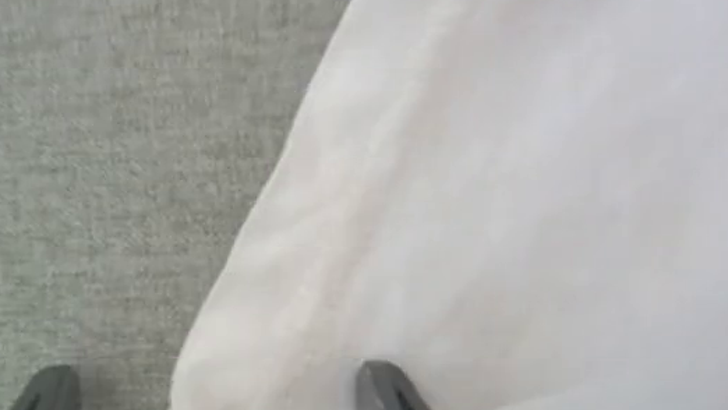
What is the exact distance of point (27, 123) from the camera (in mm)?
115

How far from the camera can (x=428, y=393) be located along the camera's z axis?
0.344 ft

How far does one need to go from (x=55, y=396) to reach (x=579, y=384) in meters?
0.08

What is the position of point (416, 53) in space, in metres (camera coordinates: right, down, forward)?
(0.008, -0.024, 0.119)

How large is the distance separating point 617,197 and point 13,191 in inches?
3.86

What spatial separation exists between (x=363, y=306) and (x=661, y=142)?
0.05 meters

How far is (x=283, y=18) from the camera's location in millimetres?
124

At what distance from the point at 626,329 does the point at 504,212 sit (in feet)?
0.08

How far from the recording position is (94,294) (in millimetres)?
106

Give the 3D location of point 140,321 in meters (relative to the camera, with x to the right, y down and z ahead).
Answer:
(-0.036, 0.018, 0.105)

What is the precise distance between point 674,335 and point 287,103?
0.07m

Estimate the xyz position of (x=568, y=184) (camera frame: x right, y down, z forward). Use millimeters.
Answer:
(31, -3, 116)

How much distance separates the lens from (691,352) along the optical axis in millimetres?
108

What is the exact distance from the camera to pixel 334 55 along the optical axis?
0.396 ft

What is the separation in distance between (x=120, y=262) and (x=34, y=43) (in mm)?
44

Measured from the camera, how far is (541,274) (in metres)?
0.11

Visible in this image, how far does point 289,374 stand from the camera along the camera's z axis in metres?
0.10

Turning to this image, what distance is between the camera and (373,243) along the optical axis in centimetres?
11.0
